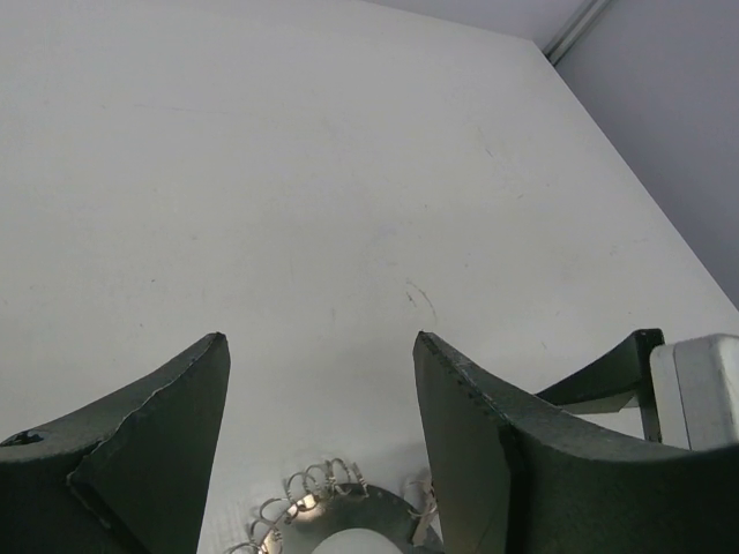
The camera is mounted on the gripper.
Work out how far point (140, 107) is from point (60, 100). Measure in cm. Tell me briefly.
Straight-line distance, point (140, 107) to point (60, 100): 6.1 centimeters.

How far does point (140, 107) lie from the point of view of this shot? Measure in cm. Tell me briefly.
Point (140, 107) lies at roughly 41.4 centimeters from the camera.

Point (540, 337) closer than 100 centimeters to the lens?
Yes.

